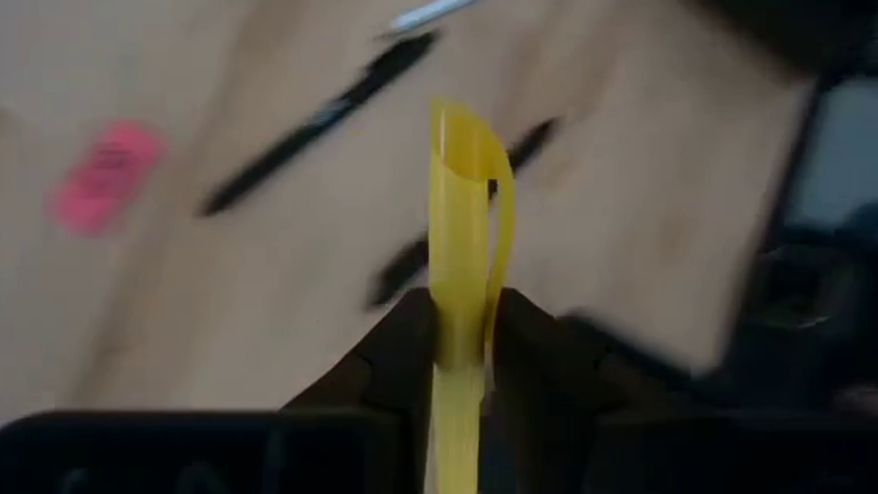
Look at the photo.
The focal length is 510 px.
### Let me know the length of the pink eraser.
approximately 5.3cm

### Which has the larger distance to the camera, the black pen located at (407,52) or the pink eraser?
the black pen

